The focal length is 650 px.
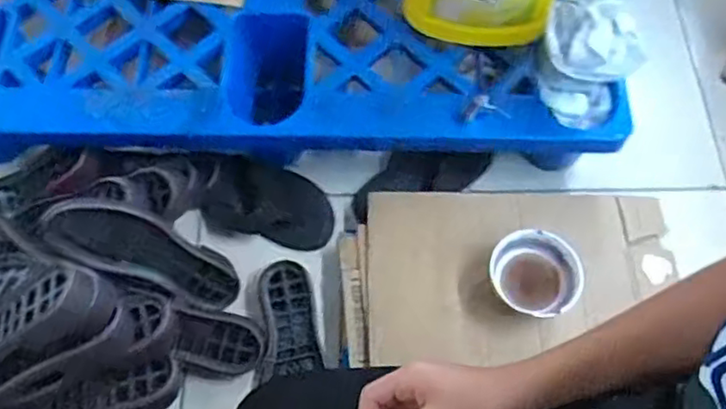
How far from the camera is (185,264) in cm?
85.5

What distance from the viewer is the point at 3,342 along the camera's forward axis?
65.1 centimetres

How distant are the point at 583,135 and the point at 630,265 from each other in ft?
0.618

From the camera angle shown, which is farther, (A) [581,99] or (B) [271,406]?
(A) [581,99]

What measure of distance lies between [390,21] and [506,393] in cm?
61.0

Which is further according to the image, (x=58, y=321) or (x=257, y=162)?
(x=257, y=162)

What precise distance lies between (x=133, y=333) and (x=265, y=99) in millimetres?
436

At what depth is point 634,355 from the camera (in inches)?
19.09

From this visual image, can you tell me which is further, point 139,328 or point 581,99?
point 581,99

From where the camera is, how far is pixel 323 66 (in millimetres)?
917

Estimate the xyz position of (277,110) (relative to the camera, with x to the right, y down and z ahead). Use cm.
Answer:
(-13.6, -15.0, 104.1)

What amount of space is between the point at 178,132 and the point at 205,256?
16.9cm

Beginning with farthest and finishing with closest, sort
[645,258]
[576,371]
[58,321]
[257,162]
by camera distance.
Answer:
[257,162] > [645,258] > [58,321] > [576,371]

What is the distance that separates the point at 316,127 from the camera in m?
0.868

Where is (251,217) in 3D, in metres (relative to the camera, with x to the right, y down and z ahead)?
(-0.161, 0.019, 0.938)

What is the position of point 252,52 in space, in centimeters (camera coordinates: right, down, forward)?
(-16.5, -22.8, 97.6)

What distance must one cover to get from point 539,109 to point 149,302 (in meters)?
0.558

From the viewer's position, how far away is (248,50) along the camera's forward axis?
97.3 cm

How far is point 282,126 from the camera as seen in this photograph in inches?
34.17

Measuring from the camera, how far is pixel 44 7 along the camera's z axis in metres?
0.961

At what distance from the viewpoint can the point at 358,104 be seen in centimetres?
89.3

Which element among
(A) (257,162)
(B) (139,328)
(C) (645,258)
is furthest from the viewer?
(A) (257,162)

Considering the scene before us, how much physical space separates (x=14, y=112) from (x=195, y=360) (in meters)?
0.414
